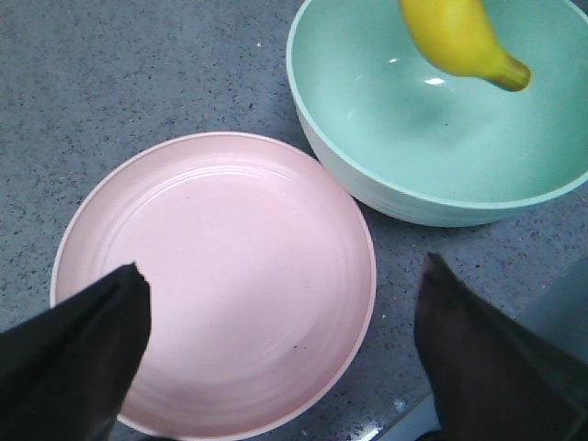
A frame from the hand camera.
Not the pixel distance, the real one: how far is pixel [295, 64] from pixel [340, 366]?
~175 millimeters
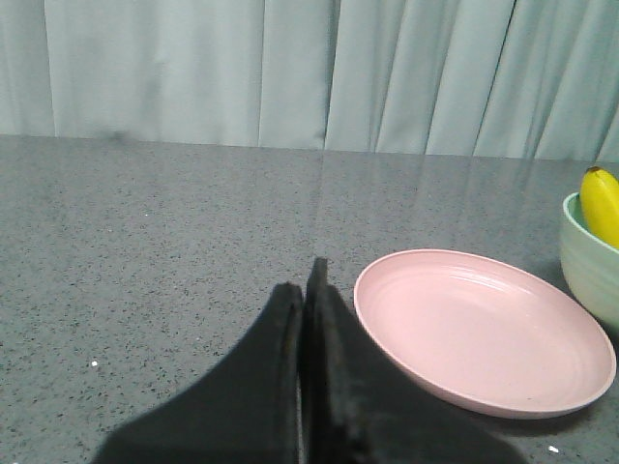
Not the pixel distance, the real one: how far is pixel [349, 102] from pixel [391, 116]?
~81 millimeters
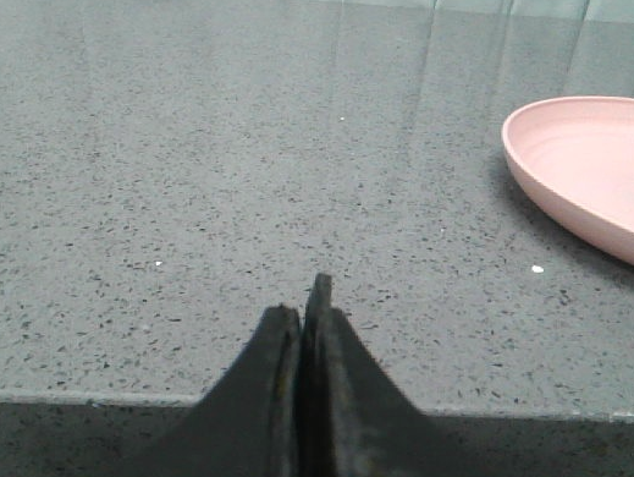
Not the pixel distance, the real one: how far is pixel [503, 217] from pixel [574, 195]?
~47 millimeters
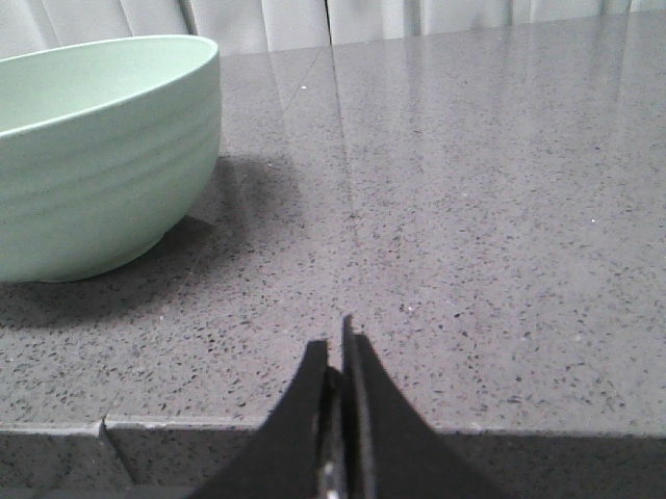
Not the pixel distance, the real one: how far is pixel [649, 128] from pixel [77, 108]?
~390 millimeters
